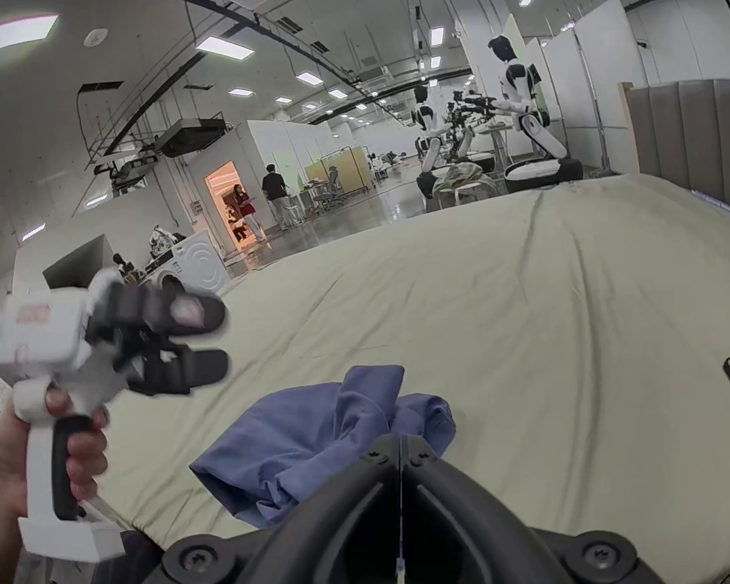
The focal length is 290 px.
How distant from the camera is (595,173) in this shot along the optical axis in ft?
7.96

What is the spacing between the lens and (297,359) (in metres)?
0.47

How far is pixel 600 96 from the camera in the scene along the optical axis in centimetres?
188.0

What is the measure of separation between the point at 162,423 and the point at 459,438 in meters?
0.56

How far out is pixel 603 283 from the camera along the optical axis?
32.9 cm

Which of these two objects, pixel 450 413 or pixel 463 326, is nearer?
pixel 450 413

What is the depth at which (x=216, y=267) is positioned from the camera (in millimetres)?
2930

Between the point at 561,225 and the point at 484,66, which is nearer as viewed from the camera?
the point at 561,225

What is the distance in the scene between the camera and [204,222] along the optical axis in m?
7.35

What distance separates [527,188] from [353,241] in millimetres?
1882

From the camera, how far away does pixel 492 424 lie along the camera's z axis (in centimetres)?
23.3

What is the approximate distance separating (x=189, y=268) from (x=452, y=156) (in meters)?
4.39

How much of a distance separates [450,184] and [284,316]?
4.091 feet

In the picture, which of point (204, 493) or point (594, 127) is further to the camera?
point (594, 127)

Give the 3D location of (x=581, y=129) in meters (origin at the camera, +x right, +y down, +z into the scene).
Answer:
(2.587, -2.112, 2.570)

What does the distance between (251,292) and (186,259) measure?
2.08m

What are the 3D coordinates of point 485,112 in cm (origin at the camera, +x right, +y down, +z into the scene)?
(107.6, -171.7, 225.2)

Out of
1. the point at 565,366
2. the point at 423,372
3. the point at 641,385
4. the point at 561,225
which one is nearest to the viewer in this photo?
the point at 641,385

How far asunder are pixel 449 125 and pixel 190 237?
3344mm

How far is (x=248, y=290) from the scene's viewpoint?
3.516 ft

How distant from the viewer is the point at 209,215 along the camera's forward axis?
24.490ft

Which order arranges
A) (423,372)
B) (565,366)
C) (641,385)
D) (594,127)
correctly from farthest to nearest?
(594,127)
(423,372)
(565,366)
(641,385)

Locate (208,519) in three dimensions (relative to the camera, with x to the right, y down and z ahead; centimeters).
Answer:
(-19.1, 25.3, 23.6)
